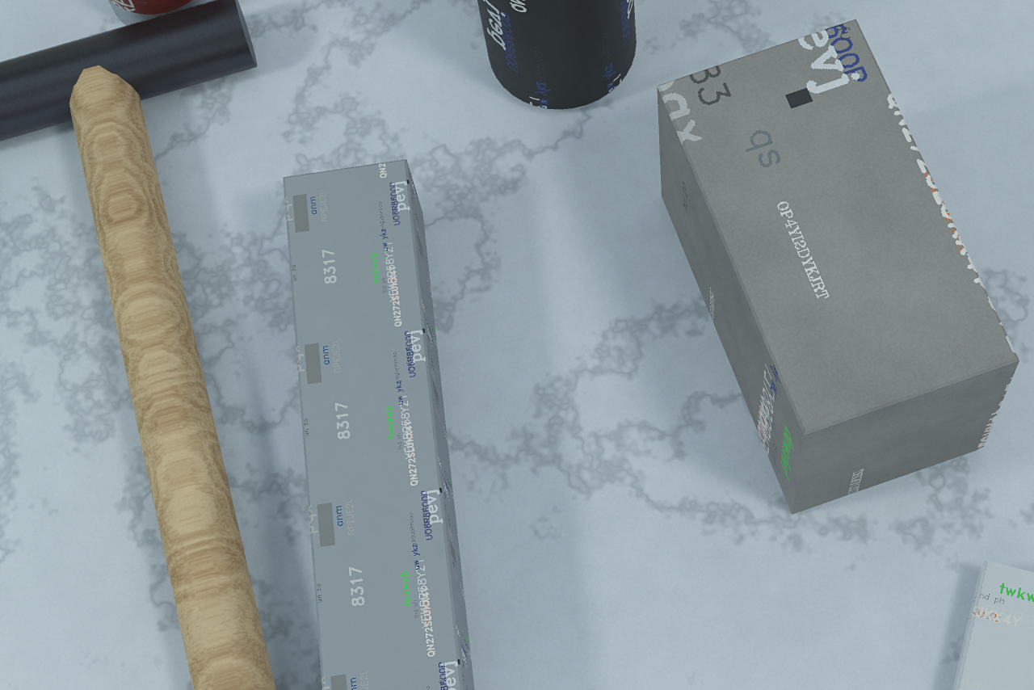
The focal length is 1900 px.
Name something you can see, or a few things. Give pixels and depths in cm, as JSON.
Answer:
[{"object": "box", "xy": [830, 267], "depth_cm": 55.6}]

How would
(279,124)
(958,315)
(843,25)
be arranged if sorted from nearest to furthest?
(958,315) → (843,25) → (279,124)

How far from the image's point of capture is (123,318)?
0.63 metres

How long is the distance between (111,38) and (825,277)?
27.5 centimetres

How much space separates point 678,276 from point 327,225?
0.395 ft

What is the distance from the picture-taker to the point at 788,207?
0.56 meters

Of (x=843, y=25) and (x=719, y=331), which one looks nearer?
(x=843, y=25)

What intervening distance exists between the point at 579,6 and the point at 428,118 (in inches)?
3.50

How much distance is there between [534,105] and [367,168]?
0.07 metres

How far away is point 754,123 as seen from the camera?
0.58m

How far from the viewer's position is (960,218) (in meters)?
0.64

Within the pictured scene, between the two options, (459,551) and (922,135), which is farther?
(922,135)

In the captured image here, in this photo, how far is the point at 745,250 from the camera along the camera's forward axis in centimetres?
56.1

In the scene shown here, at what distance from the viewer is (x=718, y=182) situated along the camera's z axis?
1.870 feet

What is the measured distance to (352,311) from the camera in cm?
60.4

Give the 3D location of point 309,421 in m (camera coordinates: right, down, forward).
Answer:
(-0.065, 0.024, 0.591)

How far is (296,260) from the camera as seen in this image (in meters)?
0.61

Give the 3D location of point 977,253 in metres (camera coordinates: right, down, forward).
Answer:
(0.155, -0.031, 0.637)
